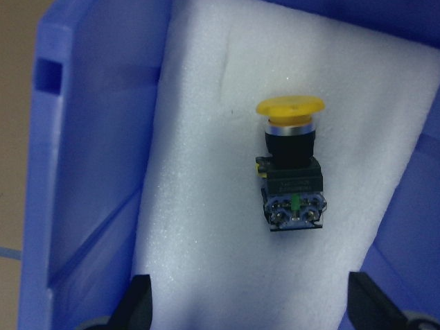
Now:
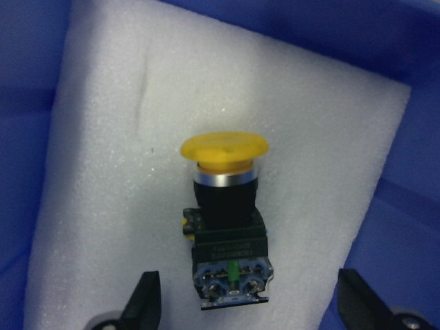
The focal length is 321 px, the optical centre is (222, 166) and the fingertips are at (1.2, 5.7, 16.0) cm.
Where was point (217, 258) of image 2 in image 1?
[283, 192]
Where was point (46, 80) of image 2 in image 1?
[154, 60]
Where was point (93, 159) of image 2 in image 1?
[189, 120]
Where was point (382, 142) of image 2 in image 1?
[423, 102]
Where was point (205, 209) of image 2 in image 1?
[274, 155]
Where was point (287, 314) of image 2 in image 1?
[337, 247]
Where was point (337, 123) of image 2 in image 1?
[382, 86]
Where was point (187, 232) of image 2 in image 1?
[261, 171]
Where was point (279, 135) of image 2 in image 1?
[333, 98]
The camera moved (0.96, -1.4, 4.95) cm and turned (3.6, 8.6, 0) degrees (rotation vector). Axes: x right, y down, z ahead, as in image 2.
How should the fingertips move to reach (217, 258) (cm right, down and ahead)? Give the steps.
Same point in image 1: (283, 192)
Lens distortion: small
Corrected for the turn = (283, 192) rotated by (-3.6, -8.6, 0) degrees = (234, 212)
Shift in y = 212 - 258 = -46 px
Pixels from centre = 212 - 166 = 46 px
Depth = (focal length * move down - pixels from centre * move ahead) / shift = (321 * (-1.4) - 46 * 4.95) / (-46) = (-449.4 - 227.7) / (-46) = -677.1 / (-46) = 14.7 cm
Right of the camera = (x - centre x) * depth / focal length = (217 - 222) * 14.7 / 321 = -0.2 cm
Down from the camera = (y - centre y) * depth / focal length = (258 - 166) * 14.7 / 321 = 4.2 cm
Offset = (right, down, depth) - fingertips = (-0.2, 4.2, 14.7) - (1.2, 5.7, 16.0) = (-1.4, -1.5, -1.3) cm
Between the fingers? maybe
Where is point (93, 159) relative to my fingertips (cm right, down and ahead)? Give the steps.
Same point in image 1: (189, 120)
Lens distortion: small
Corrected for the turn = (189, 120) rotated by (-3.6, -8.6, 0) degrees = (140, 139)
Shift in x = 140 - 93 = 47 px
Pixels from centre = 140 - 222 = -82 px
Depth = (focal length * move right - pixels from centre * move ahead) / shift = (321 * 0.96 - (-82) * 4.95) / 47 = (308.16 - (-405.9)) / 47 = 714.06 / 47 = 15.2 cm
Right of the camera = (x - centre x) * depth / focal length = (93 - 222) * 15.2 / 321 = -6.1 cm
Down from the camera = (y - centre y) * depth / focal length = (159 - 166) * 15.2 / 321 = -0.3 cm
Offset = (right, down, depth) - fingertips = (-6.1, -0.3, 15.2) - (1.2, 5.7, 16.0) = (-7.3, -6.0, -0.8) cm
Between the fingers? no
